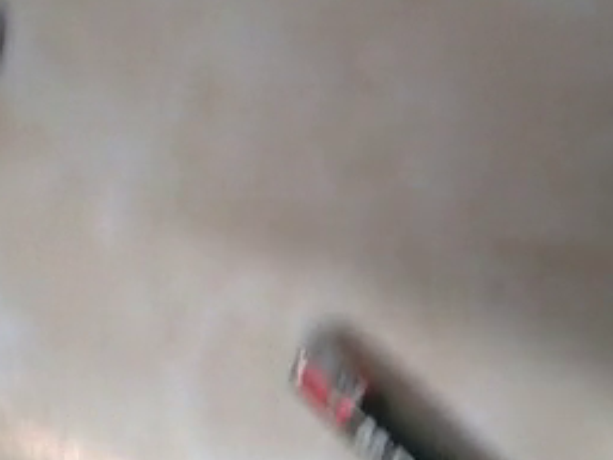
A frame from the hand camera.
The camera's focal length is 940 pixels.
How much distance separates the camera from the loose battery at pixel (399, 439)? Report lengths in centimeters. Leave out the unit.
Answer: 16.2
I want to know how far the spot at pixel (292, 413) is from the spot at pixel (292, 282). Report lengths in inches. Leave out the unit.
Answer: 0.9
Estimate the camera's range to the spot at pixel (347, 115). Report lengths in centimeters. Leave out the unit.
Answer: 16.1
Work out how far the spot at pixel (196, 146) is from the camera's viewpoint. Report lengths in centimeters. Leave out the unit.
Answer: 16.8
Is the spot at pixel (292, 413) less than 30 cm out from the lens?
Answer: yep
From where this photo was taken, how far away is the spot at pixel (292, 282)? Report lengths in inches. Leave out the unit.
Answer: 6.5
